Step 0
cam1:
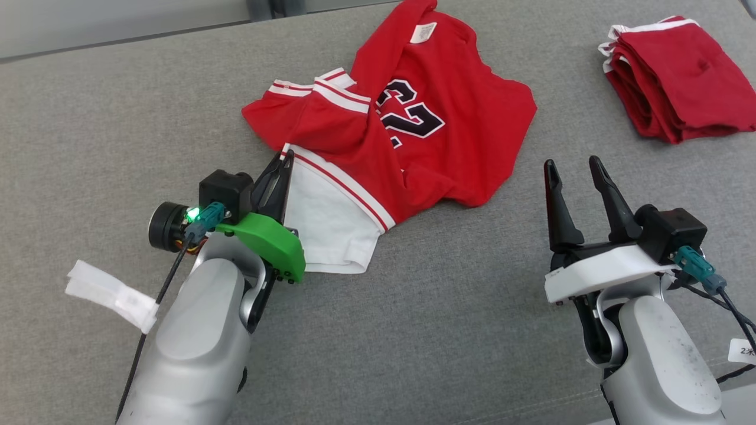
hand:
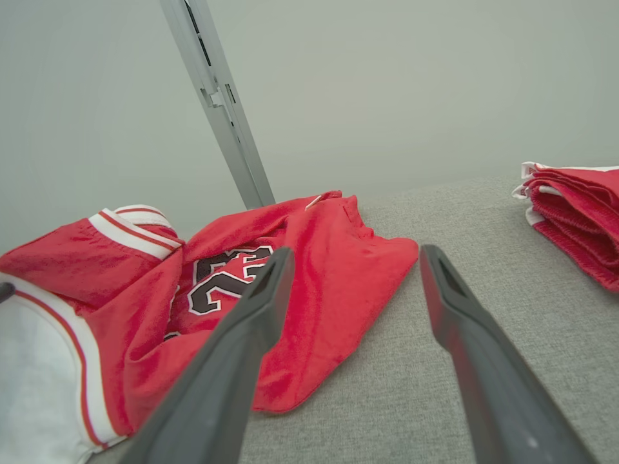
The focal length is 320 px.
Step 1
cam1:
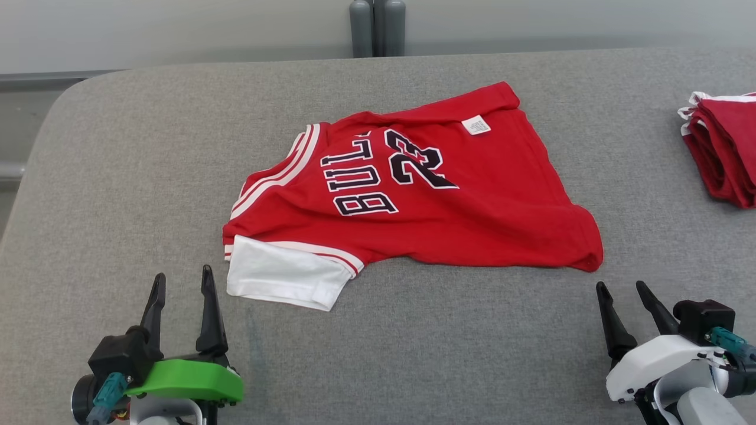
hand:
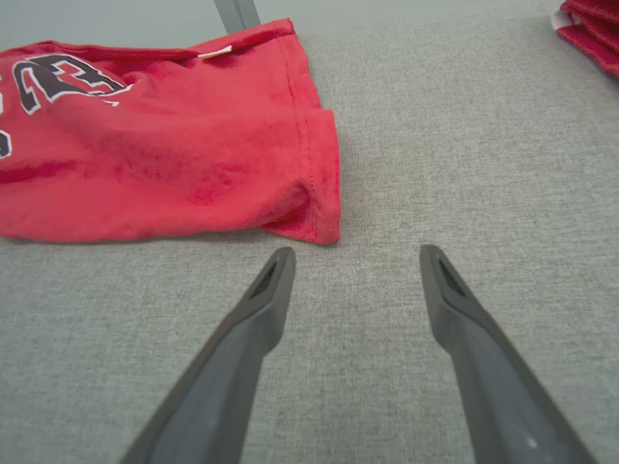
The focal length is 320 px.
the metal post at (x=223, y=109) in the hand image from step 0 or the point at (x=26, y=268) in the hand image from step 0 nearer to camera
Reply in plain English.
Going with the point at (x=26, y=268) in the hand image from step 0.
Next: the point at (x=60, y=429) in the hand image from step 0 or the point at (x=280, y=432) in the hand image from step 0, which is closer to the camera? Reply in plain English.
Going with the point at (x=280, y=432) in the hand image from step 0.
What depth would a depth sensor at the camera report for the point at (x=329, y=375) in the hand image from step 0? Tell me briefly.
Close to 0.194 m.
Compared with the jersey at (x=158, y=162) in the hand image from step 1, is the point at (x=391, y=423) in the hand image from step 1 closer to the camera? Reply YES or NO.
YES
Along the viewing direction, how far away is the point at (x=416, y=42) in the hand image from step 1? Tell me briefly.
Depth: 0.239 m.
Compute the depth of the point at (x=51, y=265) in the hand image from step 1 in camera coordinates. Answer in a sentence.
It's about 0.176 m away.
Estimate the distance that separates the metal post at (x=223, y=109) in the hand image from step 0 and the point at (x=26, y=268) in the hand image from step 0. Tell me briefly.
Roughly 0.488 m in a straight line.
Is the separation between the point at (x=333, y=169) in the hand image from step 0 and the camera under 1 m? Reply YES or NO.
YES
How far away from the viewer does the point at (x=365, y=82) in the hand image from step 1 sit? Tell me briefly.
Close to 0.213 m.
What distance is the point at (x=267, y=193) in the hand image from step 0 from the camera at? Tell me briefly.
0.735 m.
